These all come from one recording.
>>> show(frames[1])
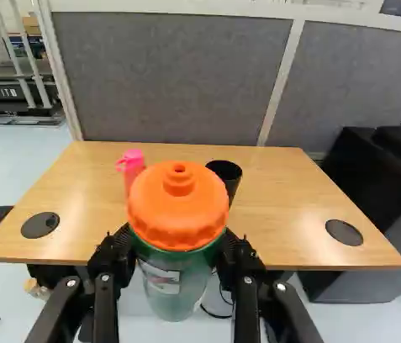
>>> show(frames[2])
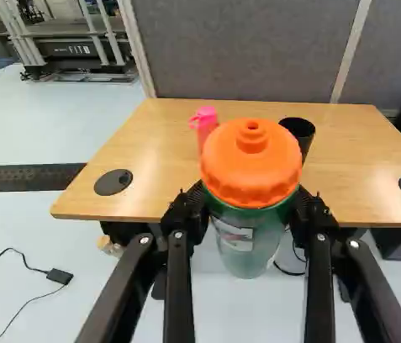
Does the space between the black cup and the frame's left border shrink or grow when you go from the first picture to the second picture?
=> Grow.
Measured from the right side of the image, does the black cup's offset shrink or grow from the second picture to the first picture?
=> Grow.
